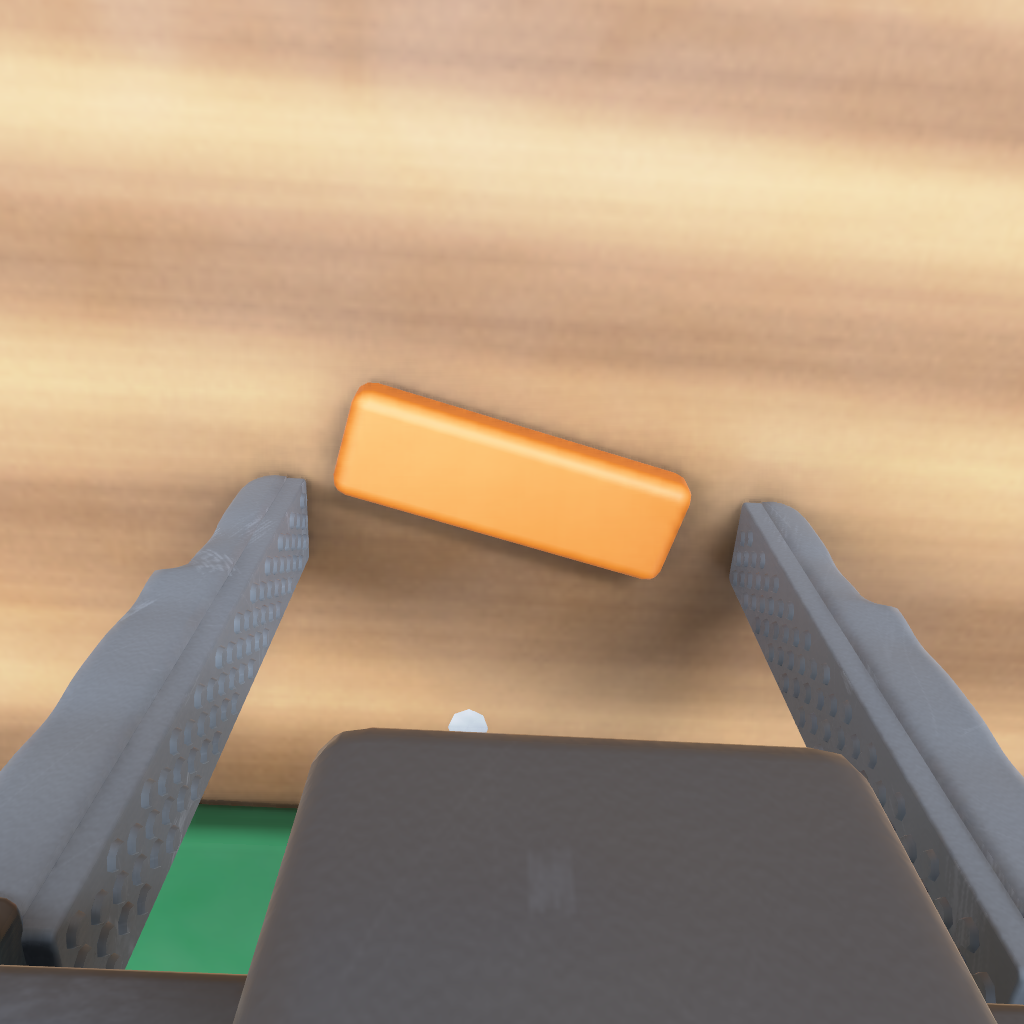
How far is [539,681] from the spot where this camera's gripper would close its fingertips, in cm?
3.5

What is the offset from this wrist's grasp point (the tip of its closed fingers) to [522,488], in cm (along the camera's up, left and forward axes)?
(0.7, 0.0, -1.5)

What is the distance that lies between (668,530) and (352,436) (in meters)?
0.058

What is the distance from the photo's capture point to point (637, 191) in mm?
143

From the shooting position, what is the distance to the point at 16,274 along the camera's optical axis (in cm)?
14.8

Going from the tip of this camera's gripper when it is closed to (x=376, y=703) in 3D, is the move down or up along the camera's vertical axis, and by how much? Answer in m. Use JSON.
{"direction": "down", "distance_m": 0.037}

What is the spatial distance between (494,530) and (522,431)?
1.8cm

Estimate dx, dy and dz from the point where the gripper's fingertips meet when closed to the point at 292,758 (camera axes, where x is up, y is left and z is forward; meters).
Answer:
(-0.050, 0.050, 0.023)

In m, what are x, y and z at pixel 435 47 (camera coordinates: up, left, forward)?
(0.070, 0.012, 0.134)

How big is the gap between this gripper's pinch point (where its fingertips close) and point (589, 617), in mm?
24

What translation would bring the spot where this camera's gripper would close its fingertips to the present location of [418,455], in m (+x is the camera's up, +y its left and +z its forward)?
(0.013, 0.018, -0.017)

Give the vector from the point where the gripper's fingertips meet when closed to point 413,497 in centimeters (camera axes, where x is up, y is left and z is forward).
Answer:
(0.6, 1.9, -1.4)

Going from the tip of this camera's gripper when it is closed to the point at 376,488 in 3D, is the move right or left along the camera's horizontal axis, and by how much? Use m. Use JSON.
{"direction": "left", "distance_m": 0.026}

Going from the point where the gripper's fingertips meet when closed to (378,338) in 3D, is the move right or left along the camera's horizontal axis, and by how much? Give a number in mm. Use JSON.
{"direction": "left", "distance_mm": 25}

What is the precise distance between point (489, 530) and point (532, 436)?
18mm

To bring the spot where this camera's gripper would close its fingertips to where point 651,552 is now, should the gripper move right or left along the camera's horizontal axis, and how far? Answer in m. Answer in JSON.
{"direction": "right", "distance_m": 0.023}

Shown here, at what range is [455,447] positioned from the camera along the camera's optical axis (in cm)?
15.1

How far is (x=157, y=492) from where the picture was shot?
0.165 metres

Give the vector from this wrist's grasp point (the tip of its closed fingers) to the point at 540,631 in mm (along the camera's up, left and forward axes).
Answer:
(-21, -4, 9)

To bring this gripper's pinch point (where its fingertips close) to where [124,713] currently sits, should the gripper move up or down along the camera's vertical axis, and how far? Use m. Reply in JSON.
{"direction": "down", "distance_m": 0.019}
